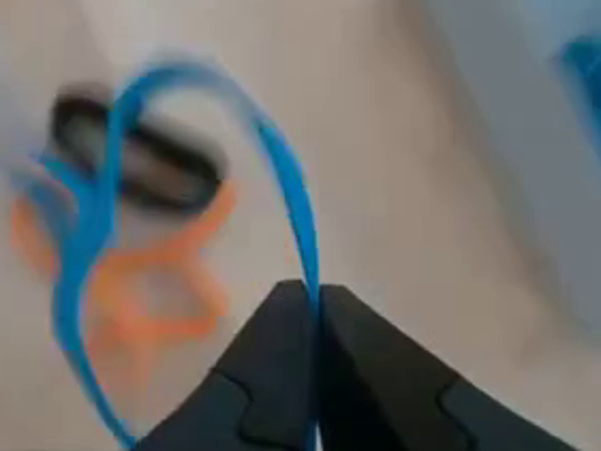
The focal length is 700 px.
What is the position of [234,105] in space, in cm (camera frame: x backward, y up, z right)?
(-24.3, 4.2, -2.4)

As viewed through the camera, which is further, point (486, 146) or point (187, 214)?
point (486, 146)

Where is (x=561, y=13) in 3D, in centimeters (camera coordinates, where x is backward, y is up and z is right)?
(-29.6, 9.0, 11.0)

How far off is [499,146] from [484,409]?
209 mm

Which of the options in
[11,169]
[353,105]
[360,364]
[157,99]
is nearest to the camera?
[360,364]

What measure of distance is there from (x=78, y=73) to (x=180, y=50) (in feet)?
0.12

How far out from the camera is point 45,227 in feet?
0.70

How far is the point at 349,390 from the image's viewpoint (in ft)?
0.27

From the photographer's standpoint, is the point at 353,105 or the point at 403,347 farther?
the point at 353,105

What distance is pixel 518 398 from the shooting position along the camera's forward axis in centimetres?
26.2

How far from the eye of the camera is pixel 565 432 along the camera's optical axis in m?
0.27

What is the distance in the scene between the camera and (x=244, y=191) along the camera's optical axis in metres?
0.24

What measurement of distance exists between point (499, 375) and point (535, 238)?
53mm

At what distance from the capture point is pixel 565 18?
29.7 cm

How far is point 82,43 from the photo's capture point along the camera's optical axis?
0.750 feet

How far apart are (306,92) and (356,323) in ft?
0.58

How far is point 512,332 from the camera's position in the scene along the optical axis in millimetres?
265
